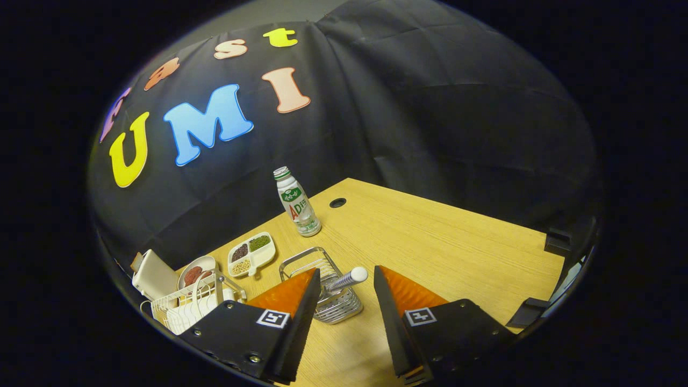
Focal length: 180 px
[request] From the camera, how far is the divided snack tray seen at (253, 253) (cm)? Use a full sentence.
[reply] The depth of the divided snack tray seen at (253, 253) is 36.4 cm.
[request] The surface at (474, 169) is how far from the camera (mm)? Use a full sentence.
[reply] In this image, the depth of the surface at (474, 169) is roughly 473 mm.
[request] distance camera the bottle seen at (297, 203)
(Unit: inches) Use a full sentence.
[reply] From the lens, the bottle seen at (297, 203) is about 13.8 in away.
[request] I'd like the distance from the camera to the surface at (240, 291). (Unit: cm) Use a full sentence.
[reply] The surface at (240, 291) lies at roughly 26.4 cm from the camera.
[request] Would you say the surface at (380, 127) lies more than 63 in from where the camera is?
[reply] no
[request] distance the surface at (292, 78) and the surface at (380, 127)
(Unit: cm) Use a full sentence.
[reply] The surface at (292, 78) and the surface at (380, 127) are 50.5 cm apart.
